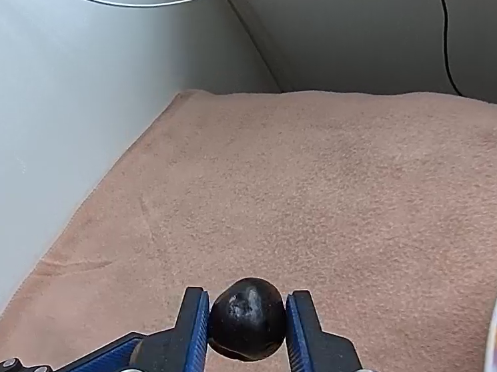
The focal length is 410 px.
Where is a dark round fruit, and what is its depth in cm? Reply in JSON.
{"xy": [248, 323], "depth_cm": 11.1}
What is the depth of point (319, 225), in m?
0.247
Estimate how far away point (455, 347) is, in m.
0.160
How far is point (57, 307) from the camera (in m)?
0.321
